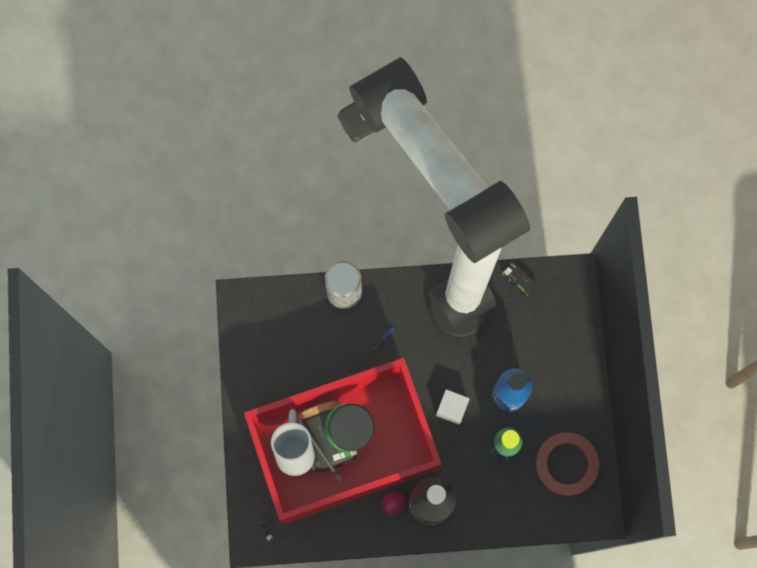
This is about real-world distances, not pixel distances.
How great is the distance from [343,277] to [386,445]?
32.4 cm

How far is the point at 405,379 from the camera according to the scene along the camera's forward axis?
8.355 feet

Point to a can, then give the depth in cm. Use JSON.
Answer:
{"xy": [350, 427], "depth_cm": 252.3}

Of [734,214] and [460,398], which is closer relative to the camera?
[460,398]

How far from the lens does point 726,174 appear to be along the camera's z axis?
139.30 inches

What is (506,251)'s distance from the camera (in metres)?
3.496

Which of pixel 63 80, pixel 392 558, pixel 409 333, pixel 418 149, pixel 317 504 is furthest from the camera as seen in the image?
pixel 63 80

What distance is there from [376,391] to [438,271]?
25.9 centimetres

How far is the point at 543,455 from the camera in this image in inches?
102.93

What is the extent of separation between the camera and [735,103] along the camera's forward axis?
3.577m

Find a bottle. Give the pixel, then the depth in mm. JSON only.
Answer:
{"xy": [511, 390], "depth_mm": 2509}

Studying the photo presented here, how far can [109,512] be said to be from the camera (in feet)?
10.682

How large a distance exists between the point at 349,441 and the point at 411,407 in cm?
16.7

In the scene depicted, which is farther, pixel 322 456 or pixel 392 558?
pixel 392 558

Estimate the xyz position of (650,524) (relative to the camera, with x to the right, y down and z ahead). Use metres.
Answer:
(0.449, 0.398, 2.364)

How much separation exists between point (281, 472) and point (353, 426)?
0.195 m

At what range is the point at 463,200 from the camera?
2.033 metres

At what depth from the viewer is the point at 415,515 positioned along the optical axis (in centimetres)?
251.4

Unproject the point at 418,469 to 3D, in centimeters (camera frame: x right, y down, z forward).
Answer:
(7.0, 32.6, 251.3)
